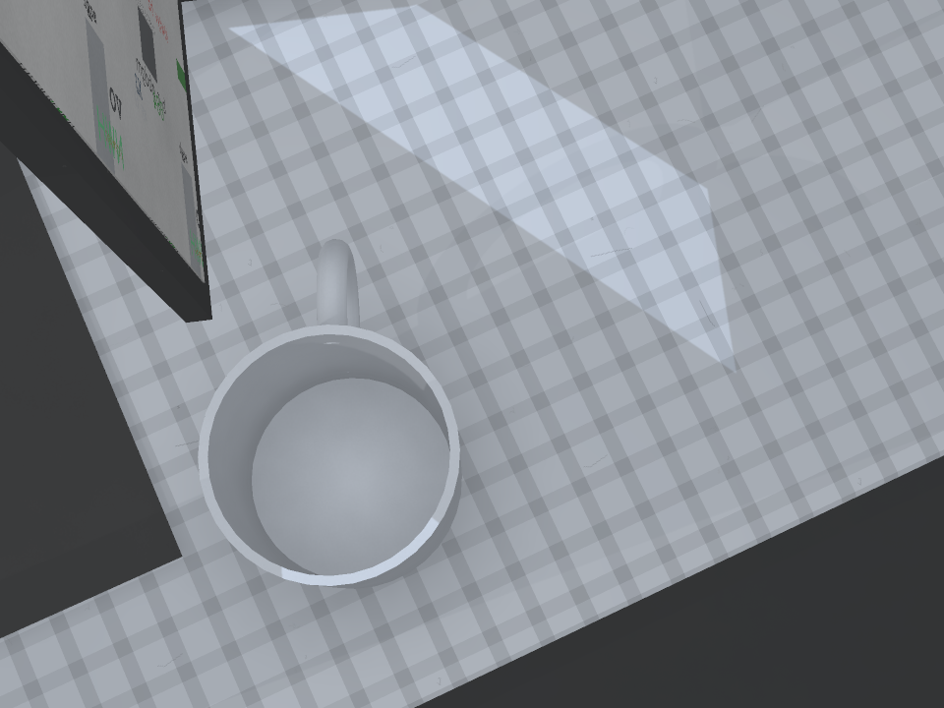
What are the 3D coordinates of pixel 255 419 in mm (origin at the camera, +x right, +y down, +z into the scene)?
(-76, 23, 513)

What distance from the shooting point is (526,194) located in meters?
0.559

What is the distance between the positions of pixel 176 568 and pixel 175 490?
2.9cm

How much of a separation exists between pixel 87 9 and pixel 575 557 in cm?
29.2

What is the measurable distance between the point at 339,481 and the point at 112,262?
4.74 inches

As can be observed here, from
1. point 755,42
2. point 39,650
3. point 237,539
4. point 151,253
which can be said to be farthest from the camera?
point 755,42

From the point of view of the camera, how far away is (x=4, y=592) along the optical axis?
1.748 ft

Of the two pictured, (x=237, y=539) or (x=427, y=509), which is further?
(x=427, y=509)

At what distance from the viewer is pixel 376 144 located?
563 millimetres

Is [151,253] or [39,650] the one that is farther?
[39,650]

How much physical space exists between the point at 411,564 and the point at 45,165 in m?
0.245

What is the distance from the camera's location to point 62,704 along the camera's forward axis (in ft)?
1.732

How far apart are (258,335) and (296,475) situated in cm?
5.5

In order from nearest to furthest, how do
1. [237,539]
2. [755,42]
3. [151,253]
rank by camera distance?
[151,253], [237,539], [755,42]

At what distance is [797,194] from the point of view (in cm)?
55.9

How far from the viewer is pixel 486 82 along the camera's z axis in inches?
22.31

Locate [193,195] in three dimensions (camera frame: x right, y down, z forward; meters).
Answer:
(-0.082, -0.047, 0.431)

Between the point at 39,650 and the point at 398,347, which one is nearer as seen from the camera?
the point at 398,347

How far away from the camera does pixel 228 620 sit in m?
0.533

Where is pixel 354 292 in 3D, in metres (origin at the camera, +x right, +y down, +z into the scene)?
(-0.041, -0.022, 0.519)

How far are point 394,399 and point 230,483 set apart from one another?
0.261 feet

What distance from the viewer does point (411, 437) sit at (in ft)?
1.771

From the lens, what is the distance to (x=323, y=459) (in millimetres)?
538
